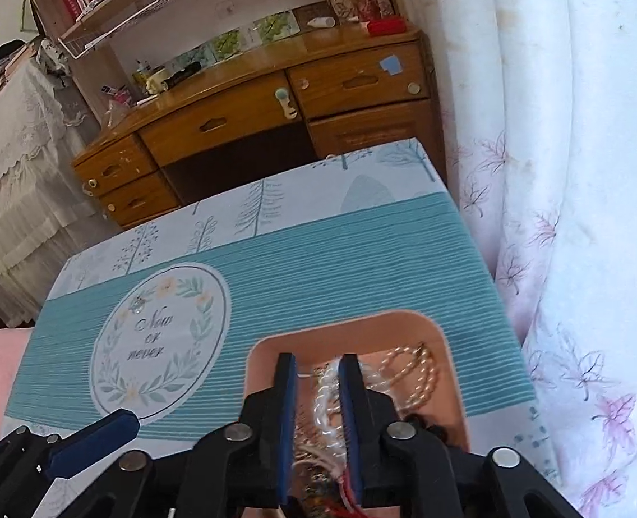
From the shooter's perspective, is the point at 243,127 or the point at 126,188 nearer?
the point at 243,127

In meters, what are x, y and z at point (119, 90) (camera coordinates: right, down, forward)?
(-0.833, -0.729, 1.149)

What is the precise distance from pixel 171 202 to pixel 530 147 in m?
1.073

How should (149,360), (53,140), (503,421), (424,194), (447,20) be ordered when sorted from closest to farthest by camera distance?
(503,421) < (149,360) < (424,194) < (447,20) < (53,140)

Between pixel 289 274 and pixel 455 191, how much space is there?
526mm

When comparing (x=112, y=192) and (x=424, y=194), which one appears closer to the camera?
(x=424, y=194)

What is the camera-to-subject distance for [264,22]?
3.659ft

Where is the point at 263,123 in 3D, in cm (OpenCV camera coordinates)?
(-15.0, -37.5, 88.6)

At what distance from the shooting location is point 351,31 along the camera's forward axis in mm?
854

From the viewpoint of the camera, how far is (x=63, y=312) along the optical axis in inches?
17.22

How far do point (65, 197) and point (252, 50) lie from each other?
3.005 feet

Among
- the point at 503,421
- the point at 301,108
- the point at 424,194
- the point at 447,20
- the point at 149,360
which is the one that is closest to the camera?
the point at 503,421

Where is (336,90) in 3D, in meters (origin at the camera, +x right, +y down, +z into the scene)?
(0.046, -0.432, 0.805)

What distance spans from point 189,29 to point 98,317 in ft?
4.243

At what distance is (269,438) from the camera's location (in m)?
0.076

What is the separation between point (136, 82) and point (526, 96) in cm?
148.9

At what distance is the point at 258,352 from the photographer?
0.227 m

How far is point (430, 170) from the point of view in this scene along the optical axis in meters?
0.379

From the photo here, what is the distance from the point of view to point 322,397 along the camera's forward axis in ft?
0.707

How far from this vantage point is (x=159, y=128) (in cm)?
90.1

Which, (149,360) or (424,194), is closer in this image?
(149,360)

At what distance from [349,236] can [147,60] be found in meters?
1.450

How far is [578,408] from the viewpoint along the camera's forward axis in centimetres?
30.0
